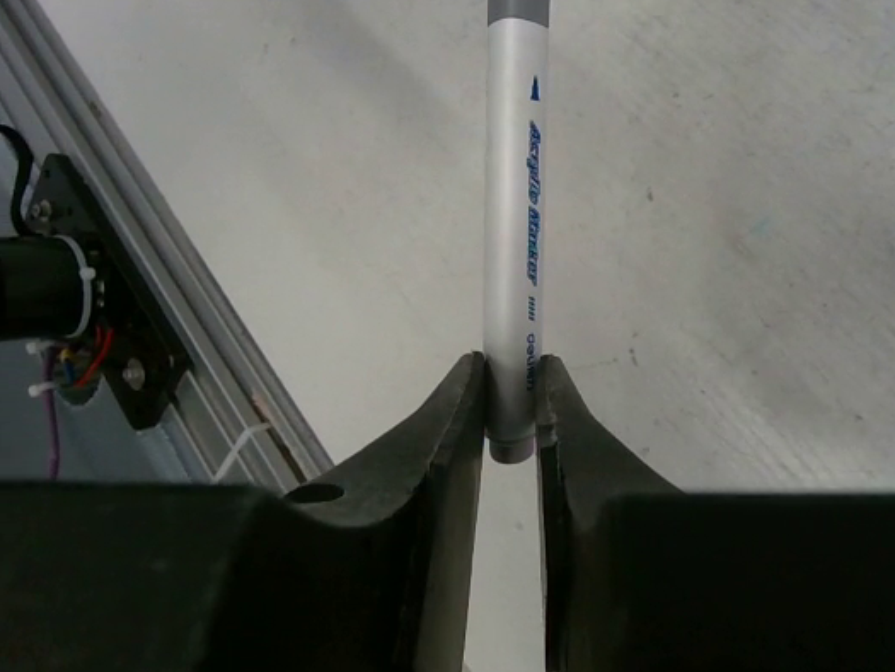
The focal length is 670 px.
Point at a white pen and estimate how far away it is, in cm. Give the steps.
Position in the image: (515, 220)
Edges: (486, 170), (543, 171)
Apparent size = sqrt((543 - 486)^2 + (171 - 170)^2) = 57 px
Actual size ≈ 1.1 cm
Distance = focal length * actual size / apparent size = 670 * 1.1 / 57 = 12.9 cm
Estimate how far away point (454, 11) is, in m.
0.272
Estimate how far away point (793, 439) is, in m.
0.210
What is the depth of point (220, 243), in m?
0.366
